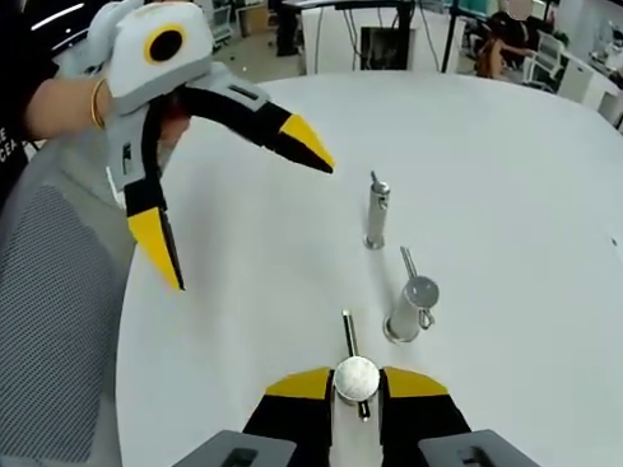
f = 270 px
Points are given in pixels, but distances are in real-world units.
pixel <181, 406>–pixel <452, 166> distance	0.358 m
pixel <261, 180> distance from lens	0.290 m
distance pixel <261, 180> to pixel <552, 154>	0.437 m
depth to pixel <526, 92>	0.443 m
